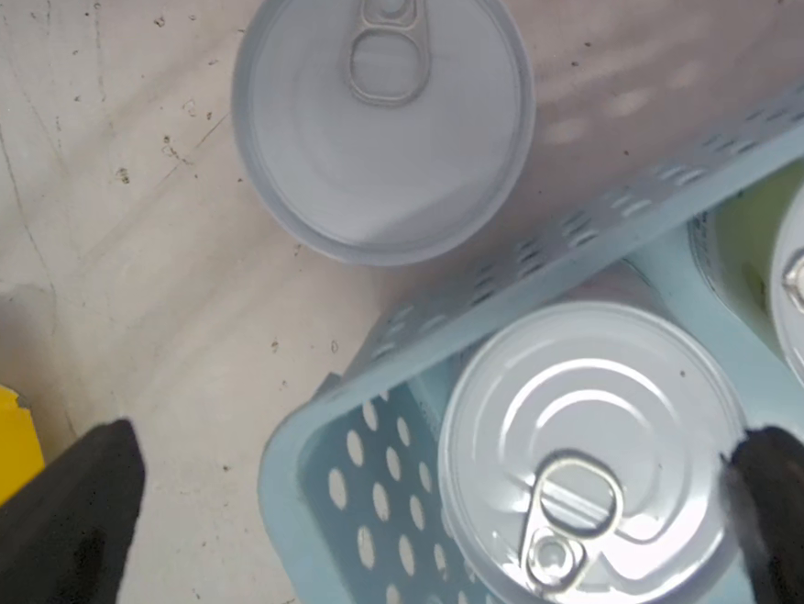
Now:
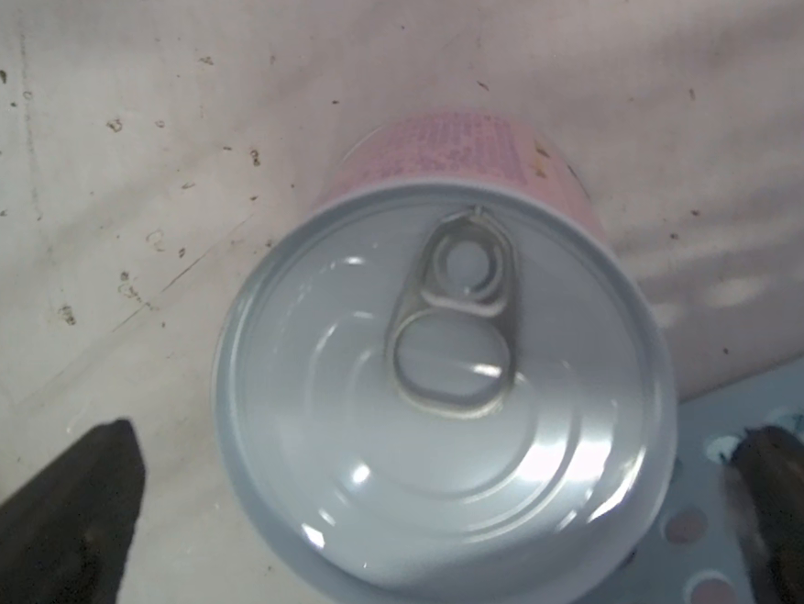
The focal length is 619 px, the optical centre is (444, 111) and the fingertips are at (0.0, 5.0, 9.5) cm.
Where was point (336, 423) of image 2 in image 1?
[317, 126]
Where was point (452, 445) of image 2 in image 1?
[392, 132]
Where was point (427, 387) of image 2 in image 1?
[373, 90]
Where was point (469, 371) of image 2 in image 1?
[399, 75]
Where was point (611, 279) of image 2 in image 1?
[492, 9]
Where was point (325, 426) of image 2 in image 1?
[311, 129]
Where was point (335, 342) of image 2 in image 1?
[311, 66]
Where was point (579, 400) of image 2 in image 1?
[474, 91]
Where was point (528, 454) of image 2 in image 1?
[441, 134]
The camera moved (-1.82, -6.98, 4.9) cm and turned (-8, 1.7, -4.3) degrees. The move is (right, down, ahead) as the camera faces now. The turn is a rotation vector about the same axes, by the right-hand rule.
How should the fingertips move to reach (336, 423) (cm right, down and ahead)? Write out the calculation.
In image 1: (317, 126)
Lens distortion: small
With the camera's turn undone = (317, 126) rotated by (8, -1.7, 4.3) degrees = (299, 29)
Disparity in y = 29 - 423 = -394 px
Pixels from centre = 29 - 111 = -82 px
Depth = (focal length × move down - pixels from centre × move ahead) / disparity = (619 × (-6.98) - (-82) × 4.9) / (-394) = (-4320.62 - (-401.8)) / (-394) = -3918.82 / (-394) = 9.9 cm
Right of the camera ≈ -1.7 cm
Down from the camera ≈ 4.7 cm
Offset = (right, down, depth) - fingertips = (-1.7, 4.7, 9.9) - (0.0, 5.0, 9.5) = (-1.7, -0.3, 0.4) cm
Would closing now pinch that exact spot? maybe
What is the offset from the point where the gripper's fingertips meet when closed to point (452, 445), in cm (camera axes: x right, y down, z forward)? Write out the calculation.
In image 1: (392, 132)
Lens distortion: small
With the camera's turn undone = (392, 132) rotated by (8, -1.7, 4.3) degrees = (375, 41)
Disparity in y = 41 - 445 = -404 px
Pixels from centre = 41 - 111 = -70 px
Depth = (focal length × move down - pixels from centre × move ahead) / disparity = (619 × (-6.98) - (-70) × 4.9) / (-404) = (-4320.62 - (-343)) / (-404) = -3977.62 / (-404) = 9.8 cm
Right of the camera ≈ 0.1 cm
Down from the camera ≈ 5.0 cm
Offset = (right, down, depth) - fingertips = (0.1, 5.0, 9.8) - (0.0, 5.0, 9.5) = (0.1, 0.0, 0.3) cm
Would closing now pinch that exact spot? yes
